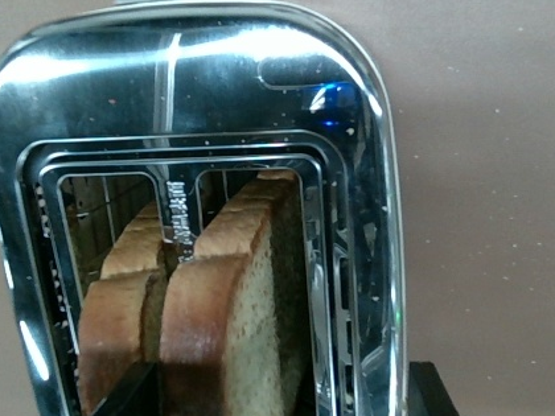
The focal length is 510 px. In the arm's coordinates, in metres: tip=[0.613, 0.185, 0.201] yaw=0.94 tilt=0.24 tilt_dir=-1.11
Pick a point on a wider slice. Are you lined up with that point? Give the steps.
Wider slice: at (246, 312)
Spot straight below the gripper: (303, 303)
Gap right in the picture ≈ -0.013 m
Gap up in the picture ≈ 0.021 m
Picture right, in the arm's axes = (cos(yaw), sin(yaw)) = (cos(0.94), sin(0.94)) = (0.590, 0.808)
Picture up, in the arm's axes = (-sin(yaw), cos(yaw)) = (-0.808, 0.590)
Move = gap right * picture right + gap up * picture up = -0.013 * (0.590, 0.808) + 0.021 * (-0.808, 0.590) = (-0.025, 0.002) m
New position = tip + move = (0.613, 0.185) + (-0.025, 0.002) = (0.588, 0.187) m
Distance to move = sqrt((-0.025)^2 + 0.002^2) = 0.025 m
Lined up (within 0.02 m)? 0.025 >= 0.02, so no
